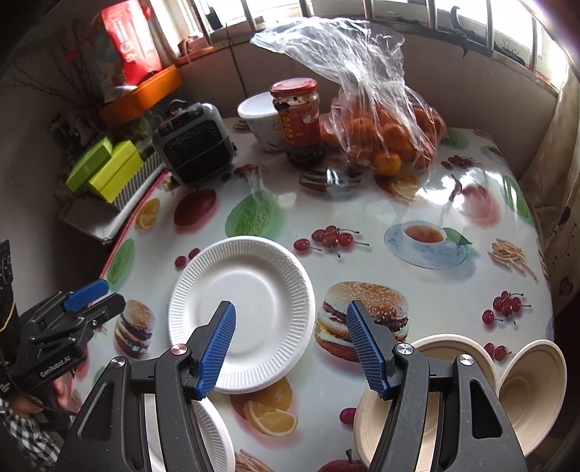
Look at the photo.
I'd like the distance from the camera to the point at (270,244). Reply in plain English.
The camera is separated from the point at (270,244) by 24.9 cm.

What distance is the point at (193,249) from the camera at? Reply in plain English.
The camera's distance to the point at (193,249) comes out to 29.8 cm.

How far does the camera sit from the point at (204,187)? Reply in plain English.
Measured from the camera, the point at (204,187) is 36.7 cm away.

